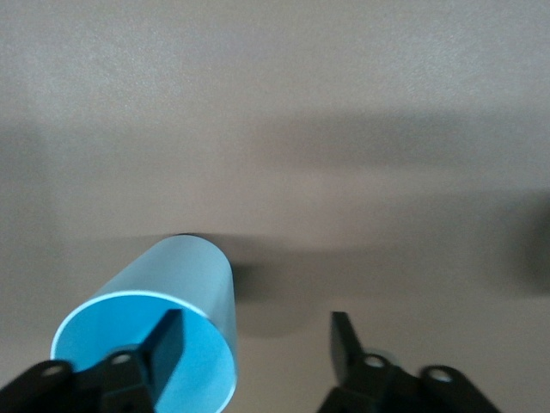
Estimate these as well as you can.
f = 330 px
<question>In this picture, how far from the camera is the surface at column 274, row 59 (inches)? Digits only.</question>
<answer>7.0</answer>
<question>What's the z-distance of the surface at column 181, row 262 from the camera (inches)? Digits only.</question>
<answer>6.5</answer>
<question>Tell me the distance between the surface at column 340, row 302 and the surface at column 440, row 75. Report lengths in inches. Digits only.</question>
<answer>6.0</answer>
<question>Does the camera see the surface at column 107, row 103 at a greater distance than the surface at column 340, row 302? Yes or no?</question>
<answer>no</answer>
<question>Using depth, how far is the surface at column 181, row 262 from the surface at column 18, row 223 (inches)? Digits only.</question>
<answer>4.7</answer>
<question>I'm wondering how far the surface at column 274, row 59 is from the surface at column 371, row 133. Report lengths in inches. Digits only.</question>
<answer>2.7</answer>
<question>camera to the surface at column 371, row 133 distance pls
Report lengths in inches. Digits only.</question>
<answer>7.5</answer>
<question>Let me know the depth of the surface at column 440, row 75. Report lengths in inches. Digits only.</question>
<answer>7.2</answer>
